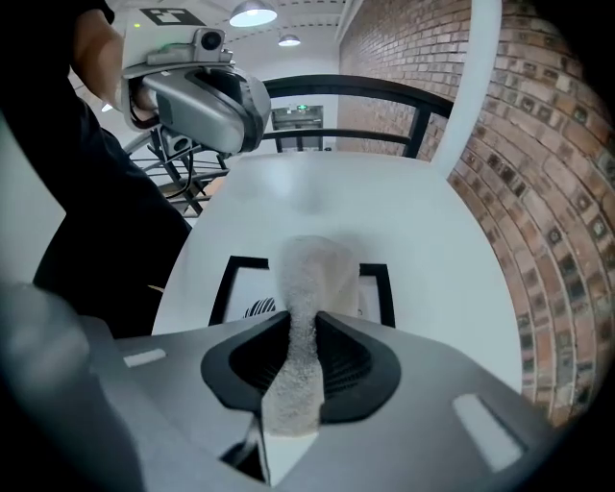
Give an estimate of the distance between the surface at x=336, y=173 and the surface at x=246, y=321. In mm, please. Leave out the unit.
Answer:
306
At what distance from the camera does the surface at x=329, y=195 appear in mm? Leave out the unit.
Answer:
250
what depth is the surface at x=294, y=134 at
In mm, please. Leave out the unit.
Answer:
539
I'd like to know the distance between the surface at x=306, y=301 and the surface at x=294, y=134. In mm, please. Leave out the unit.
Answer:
672
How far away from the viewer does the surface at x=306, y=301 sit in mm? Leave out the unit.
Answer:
108
